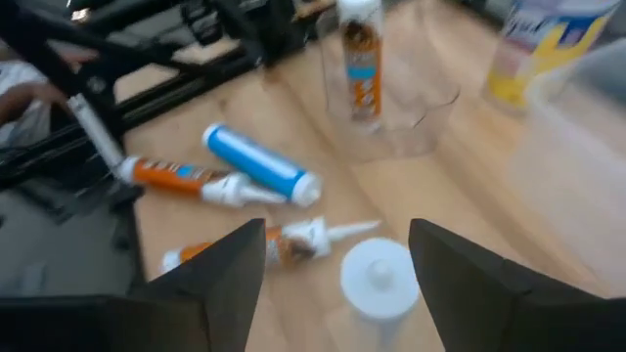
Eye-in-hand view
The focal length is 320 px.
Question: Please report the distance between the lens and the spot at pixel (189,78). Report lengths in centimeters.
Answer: 65.1

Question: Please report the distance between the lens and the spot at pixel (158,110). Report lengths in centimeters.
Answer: 63.5

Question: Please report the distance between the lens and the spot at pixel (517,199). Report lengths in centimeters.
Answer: 41.3

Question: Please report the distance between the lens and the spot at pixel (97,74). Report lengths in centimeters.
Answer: 57.9

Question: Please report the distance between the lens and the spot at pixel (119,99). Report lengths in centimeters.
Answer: 68.7

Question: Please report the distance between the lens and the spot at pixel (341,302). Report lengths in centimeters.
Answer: 38.9

